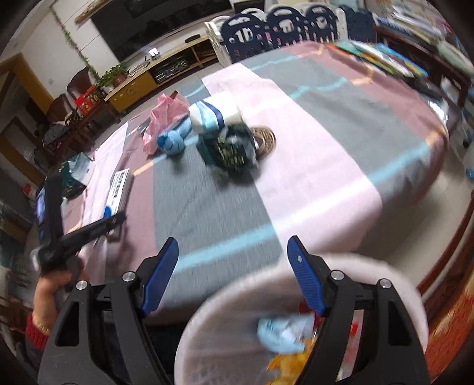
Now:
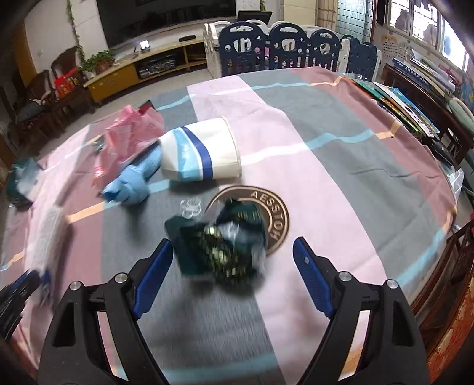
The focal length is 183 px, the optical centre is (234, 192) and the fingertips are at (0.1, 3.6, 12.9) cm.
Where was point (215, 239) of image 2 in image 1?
[224, 144]
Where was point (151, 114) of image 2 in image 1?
[179, 98]
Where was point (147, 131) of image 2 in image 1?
[178, 109]
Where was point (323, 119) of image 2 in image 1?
[304, 79]
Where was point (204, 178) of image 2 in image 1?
[219, 126]
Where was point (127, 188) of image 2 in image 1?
[171, 140]
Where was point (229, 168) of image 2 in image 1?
[235, 118]
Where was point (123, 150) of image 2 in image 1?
[164, 121]
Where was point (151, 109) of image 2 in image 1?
[178, 94]
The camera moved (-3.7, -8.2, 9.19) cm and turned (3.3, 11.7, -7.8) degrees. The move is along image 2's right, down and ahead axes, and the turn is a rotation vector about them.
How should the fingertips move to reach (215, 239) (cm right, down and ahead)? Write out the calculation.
Same point in image 1: (224, 144)
Lens distortion: small
Corrected for the turn = (224, 144) rotated by (-3.3, -11.7, 7.8) degrees = (192, 150)
Shift in y = 150 − 239 = -89 px
Pixels from centre = 150 − 192 = -42 px
Depth = (focal length × move down − pixels from centre × move ahead) ÷ shift = (183 × (-8.2) − (-42) × 9.19) ÷ (-89) = (-1500.6 − (-385.98)) ÷ (-89) = -1114.62 ÷ (-89) = 12.5 cm
Right of the camera ≈ -1.3 cm
Down from the camera ≈ 3.4 cm
From the fingertips = (right, down, depth) − fingertips = (-1.3, 3.4, 12.5) − (0.1, 3.6, 12.9) = (-1.4, -0.2, -0.4) cm
Is that point where the fingertips would close? yes
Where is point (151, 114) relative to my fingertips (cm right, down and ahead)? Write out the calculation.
Same point in image 1: (179, 98)
Lens distortion: too large to triangulate
Estimated depth ≈ 20.7 cm
Right of the camera ≈ -11.0 cm
Down from the camera ≈ -10.2 cm
From the fingertips = (right, down, depth) − fingertips = (-11.0, -10.2, 20.7) − (0.1, 3.6, 12.9) = (-11.1, -13.8, 7.8) cm
Is that point where the fingertips would close? no
